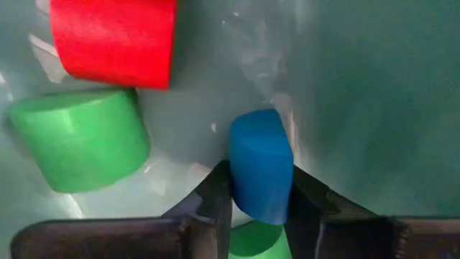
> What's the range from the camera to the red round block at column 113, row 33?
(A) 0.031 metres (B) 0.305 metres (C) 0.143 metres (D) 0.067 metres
D
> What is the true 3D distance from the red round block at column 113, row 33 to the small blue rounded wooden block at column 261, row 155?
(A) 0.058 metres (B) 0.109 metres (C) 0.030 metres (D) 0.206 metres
A
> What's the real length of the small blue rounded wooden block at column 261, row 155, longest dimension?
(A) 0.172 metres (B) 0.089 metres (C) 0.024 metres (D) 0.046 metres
D
